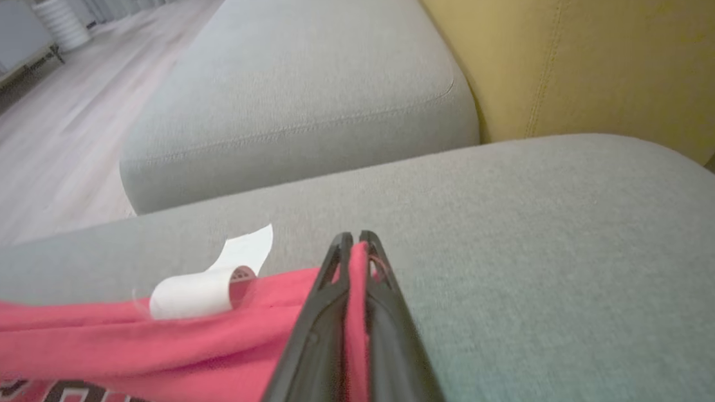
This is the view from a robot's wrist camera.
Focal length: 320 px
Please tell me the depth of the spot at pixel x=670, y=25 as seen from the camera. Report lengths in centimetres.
28.7 cm
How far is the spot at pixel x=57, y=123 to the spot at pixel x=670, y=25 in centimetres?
212.8 cm
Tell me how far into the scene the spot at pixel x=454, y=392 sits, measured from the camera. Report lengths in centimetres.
15.0 cm
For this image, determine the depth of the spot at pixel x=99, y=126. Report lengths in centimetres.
136.0 cm
